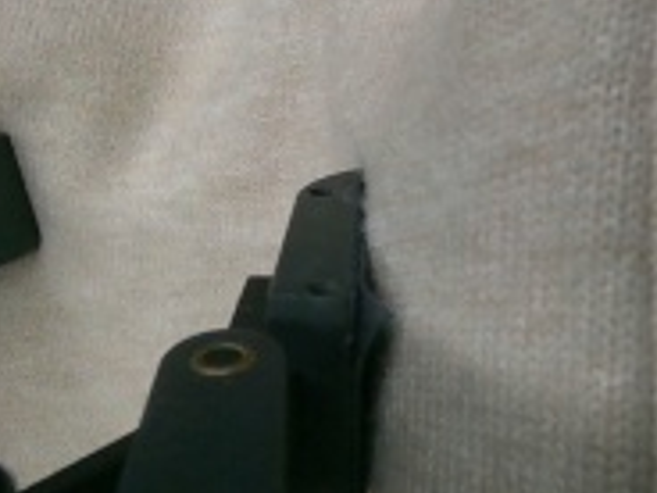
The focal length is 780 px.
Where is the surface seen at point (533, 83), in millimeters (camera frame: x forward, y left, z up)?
(67, -18, 14)

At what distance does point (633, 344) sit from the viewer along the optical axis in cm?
6.2

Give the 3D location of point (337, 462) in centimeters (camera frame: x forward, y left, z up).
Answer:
(8.0, -0.1, -2.2)

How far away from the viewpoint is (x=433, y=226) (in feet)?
0.25

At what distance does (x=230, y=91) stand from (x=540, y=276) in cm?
9.4

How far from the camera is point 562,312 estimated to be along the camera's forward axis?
0.210 feet

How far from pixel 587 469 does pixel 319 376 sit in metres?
0.03

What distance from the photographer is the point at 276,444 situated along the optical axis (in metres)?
0.06

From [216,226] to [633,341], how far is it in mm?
97

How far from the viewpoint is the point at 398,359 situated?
0.08 m

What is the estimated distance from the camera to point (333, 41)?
0.396 feet

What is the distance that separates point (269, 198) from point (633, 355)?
0.276ft

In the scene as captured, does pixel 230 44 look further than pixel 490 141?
Yes

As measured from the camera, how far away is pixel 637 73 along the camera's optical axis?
62 mm

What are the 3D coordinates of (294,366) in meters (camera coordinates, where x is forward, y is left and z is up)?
(0.078, 0.003, -0.012)

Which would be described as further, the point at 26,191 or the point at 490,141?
the point at 26,191

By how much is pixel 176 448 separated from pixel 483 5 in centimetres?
4.8

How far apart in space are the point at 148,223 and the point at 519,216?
4.03 inches

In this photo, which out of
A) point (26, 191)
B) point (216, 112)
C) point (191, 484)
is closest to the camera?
point (191, 484)

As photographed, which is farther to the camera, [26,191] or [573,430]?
[26,191]

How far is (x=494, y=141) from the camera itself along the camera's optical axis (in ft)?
0.23

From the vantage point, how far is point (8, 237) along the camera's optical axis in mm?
168

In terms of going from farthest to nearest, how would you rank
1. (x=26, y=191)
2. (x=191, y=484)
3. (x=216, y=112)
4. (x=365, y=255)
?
(x=26, y=191), (x=216, y=112), (x=365, y=255), (x=191, y=484)
